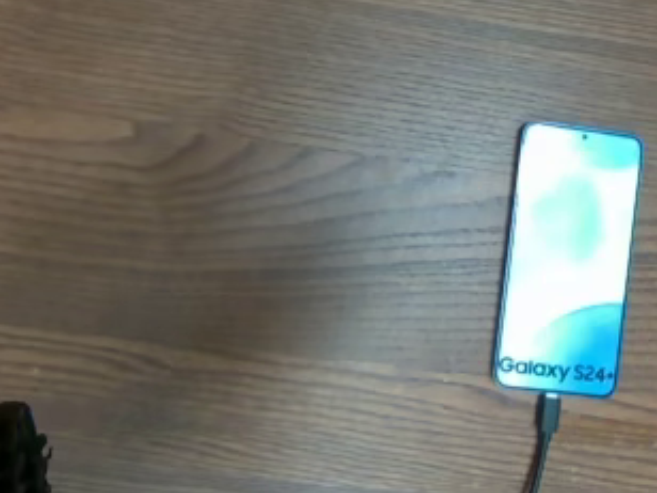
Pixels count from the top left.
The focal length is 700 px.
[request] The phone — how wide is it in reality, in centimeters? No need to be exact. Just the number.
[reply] 7
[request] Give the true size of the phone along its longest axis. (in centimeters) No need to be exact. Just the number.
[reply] 16
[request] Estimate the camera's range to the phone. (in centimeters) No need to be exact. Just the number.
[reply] 41
